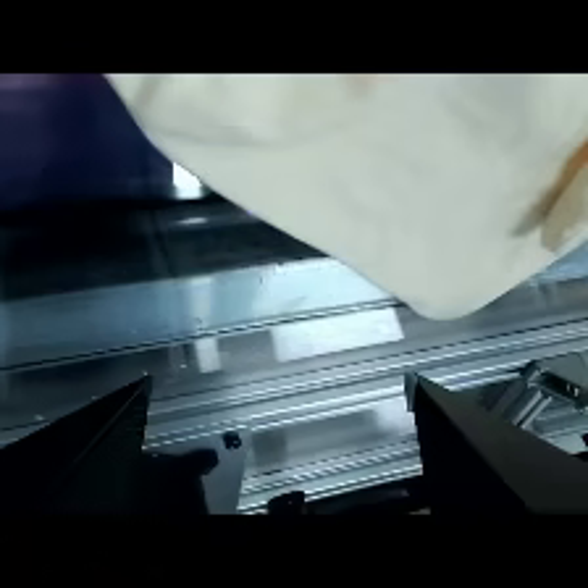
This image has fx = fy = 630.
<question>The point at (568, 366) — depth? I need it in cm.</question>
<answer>The point at (568, 366) sits about 39 cm away.</answer>
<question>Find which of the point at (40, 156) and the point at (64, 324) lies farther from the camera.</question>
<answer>The point at (64, 324) is the farther one.</answer>
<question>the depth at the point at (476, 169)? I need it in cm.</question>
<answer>Depth: 29 cm.</answer>
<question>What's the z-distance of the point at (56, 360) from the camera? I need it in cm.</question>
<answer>29 cm, roughly.</answer>
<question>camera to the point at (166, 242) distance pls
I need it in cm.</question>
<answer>Its depth is about 27 cm.</answer>
